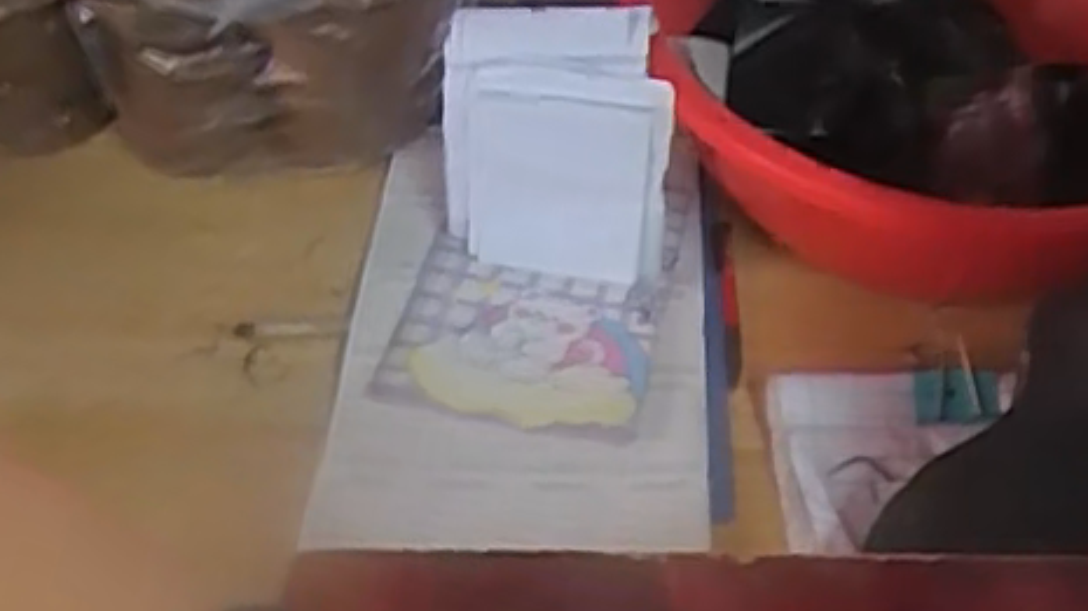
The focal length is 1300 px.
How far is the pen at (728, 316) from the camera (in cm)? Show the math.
Edge pixels: (722, 222), (736, 386)
True size parallel to the image plane ≈ 9.7 cm
Size in pixels = √((736 − 722)² + (386 − 222)²) = 165 px
Distance from the camera = focal length × true size ÷ size in pixels = 1300 × 9.7 ÷ 165 = 76.4 cm
